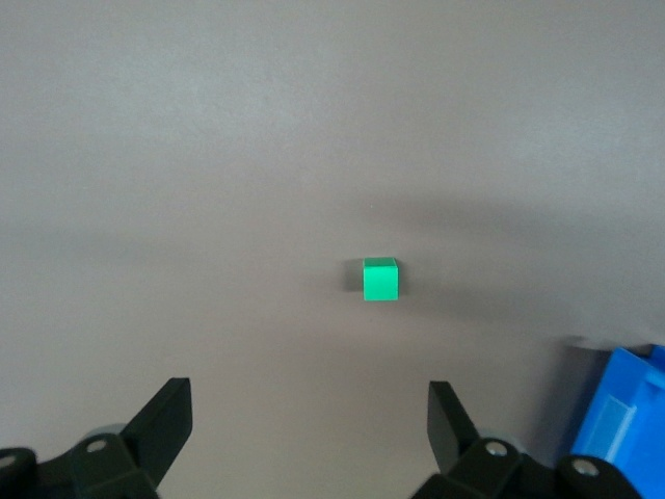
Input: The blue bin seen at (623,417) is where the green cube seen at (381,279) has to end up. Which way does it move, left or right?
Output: right
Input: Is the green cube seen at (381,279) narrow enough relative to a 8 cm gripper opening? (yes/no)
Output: Yes.
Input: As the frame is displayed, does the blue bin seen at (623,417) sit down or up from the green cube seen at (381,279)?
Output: down
